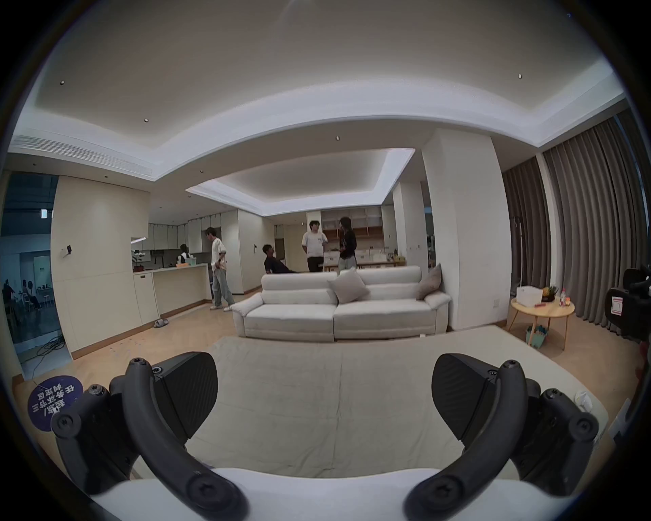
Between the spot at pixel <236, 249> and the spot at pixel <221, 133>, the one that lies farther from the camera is the spot at pixel <236, 249>.
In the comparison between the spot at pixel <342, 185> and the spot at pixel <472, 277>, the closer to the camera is the spot at pixel <472, 277>.
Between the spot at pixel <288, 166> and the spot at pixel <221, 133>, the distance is 1.61 metres.
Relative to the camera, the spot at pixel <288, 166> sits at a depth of 3.27 metres.
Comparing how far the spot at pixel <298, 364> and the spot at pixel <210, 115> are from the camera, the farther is the spot at pixel <210, 115>.
